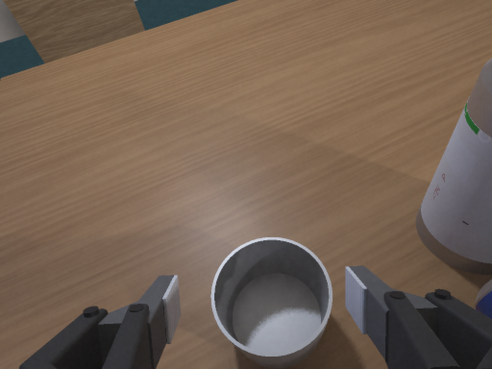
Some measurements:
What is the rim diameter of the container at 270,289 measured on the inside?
About 6 centimeters.
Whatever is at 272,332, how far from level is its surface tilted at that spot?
About 0°.
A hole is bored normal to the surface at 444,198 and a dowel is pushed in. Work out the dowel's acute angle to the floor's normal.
About 90°.
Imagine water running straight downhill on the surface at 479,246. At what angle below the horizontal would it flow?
About 90°.
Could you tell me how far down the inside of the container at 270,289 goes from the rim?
About 4 centimeters.
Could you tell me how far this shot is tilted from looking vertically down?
About 42°.
